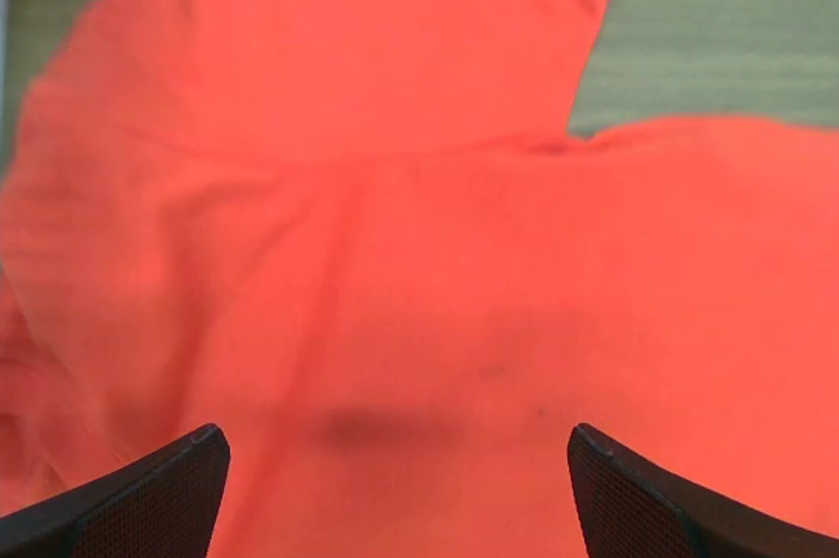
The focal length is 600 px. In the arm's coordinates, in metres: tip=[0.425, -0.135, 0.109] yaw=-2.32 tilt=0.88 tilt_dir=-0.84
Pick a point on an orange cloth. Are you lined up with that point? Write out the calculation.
Orange cloth: pixel (304, 219)
Spot straight below the gripper: (379, 412)
Offset right in the image ≈ -0.029 m
Offset up in the image ≈ 0.075 m
Image right, in the arm's axes = (cos(yaw), sin(yaw)) = (cos(-2.32), sin(-2.32)) = (-0.681, -0.732)
Image up, in the arm's axes = (-sin(yaw), cos(yaw)) = (0.732, -0.681)
Move = offset right × image right + offset up × image up = -0.029 × (-0.681, -0.732) + 0.075 × (0.732, -0.681) = (0.075, -0.030) m
Goal = tip + move = (0.425, -0.135) + (0.075, -0.030) = (0.500, -0.165) m
Distance to move = √(0.075² + (-0.030)²) = 0.081 m
Lined up (within 0.02 m)? 0.081 ≥ 0.02, so no
